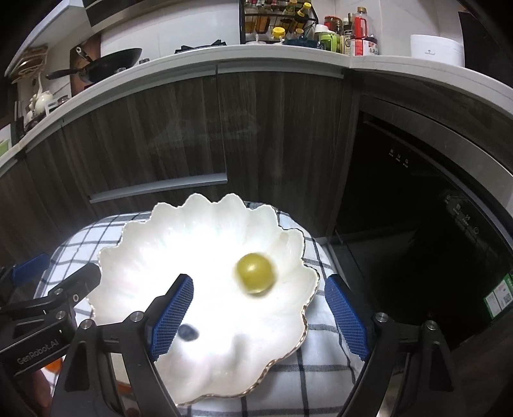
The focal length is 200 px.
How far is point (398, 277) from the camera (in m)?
0.399
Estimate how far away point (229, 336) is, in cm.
19.9
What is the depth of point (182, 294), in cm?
9.8
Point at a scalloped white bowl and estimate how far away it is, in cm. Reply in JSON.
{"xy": [200, 239], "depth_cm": 30.4}
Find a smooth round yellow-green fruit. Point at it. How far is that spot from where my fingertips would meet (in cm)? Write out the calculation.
Where the fingertips would meet: at (260, 276), depth ~ 12.9 cm
Smooth round yellow-green fruit: at (255, 272), depth ~ 22.2 cm
Forward = object depth - fingertip depth = 22.2 - 12.9 = 9.3 cm
Right of the fingertips ~ -0.5 cm
Down from the fingertips ~ 2.2 cm
Distance = sqrt(forward**2 + right**2 + down**2) = sqrt(9.3**2 + (-0.5)**2 + 2.2**2) = 9.6 cm
